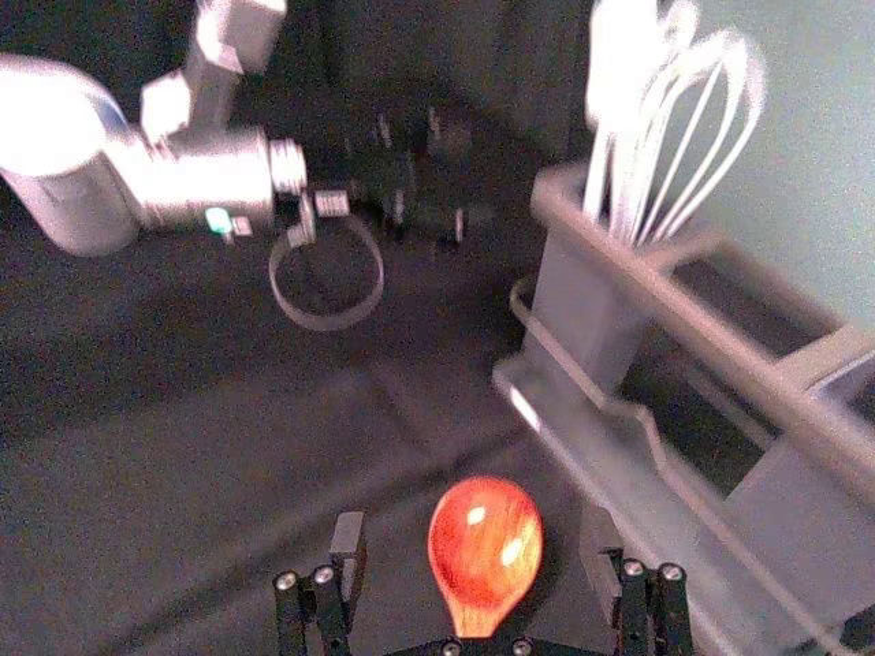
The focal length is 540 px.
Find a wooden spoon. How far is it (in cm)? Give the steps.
Pixel: (484, 533)
Endpoints: (429, 557), (540, 557)
Apparent size = 540 - 429 = 111 px
Physical size: about 5.8 cm
Depth = focal length * physical size / apparent size = 540 * 5.8 / 111 = 28.2 cm
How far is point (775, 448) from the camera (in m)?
0.214
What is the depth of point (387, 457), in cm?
35.3
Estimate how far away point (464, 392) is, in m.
0.395
